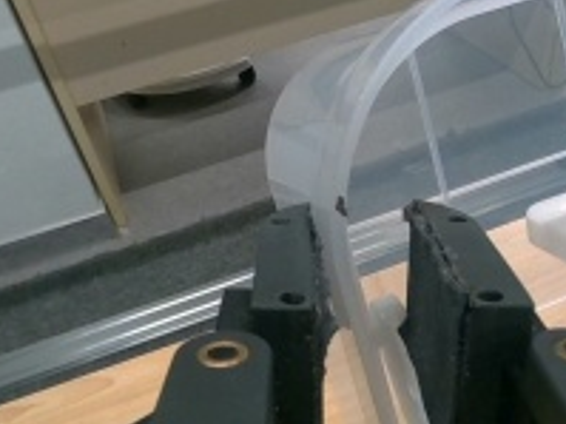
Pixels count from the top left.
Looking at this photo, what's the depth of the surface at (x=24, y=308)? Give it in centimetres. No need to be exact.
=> 133 centimetres
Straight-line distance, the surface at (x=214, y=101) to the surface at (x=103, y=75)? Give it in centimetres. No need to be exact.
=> 62 centimetres
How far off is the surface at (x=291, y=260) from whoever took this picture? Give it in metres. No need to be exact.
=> 0.10 metres
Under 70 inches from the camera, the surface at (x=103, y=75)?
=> Yes
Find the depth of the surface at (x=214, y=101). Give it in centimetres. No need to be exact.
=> 186 centimetres
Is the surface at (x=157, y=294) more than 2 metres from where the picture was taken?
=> No
